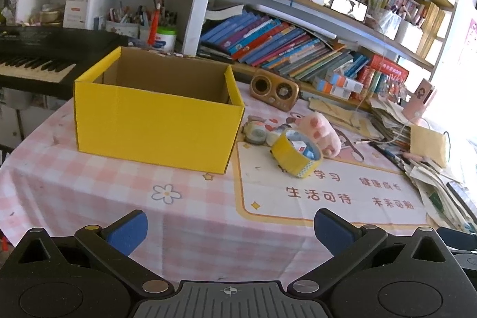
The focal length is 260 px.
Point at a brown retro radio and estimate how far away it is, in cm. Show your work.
Position in the image: (274, 89)
Edge pixels: (251, 80), (297, 100)
Size in pixels = sqrt((297 - 251)^2 + (100 - 80)^2) = 50 px
Physical size: about 14.1 cm
Distance = focal length * physical size / size in pixels = 260 * 14.1 / 50 = 73.3 cm
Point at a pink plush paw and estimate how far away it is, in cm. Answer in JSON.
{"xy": [322, 132], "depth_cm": 51.5}
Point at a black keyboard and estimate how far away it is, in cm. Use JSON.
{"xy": [21, 56], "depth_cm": 55.9}
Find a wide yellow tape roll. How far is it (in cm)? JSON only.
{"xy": [297, 157], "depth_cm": 43.1}
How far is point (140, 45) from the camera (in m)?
0.83
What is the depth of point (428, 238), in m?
0.07
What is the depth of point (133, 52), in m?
0.47
